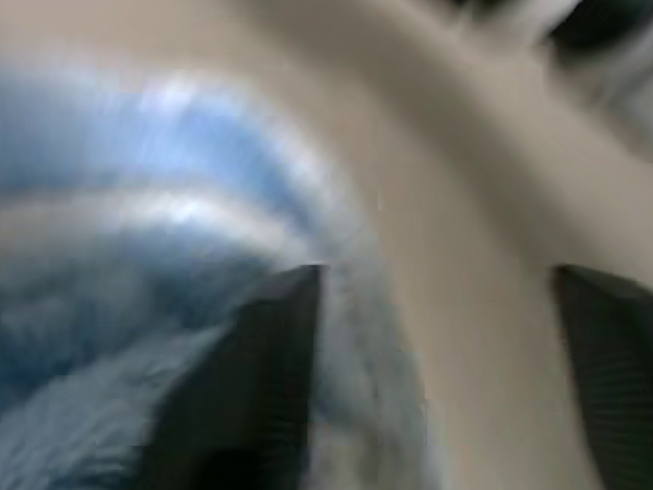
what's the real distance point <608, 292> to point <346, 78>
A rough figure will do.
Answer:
Somewhere around 17 cm.
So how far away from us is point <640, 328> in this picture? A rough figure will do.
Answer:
Somewhere near 7 cm.
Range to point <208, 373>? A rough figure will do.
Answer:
About 7 cm from the camera.
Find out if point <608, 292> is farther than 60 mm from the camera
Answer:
yes
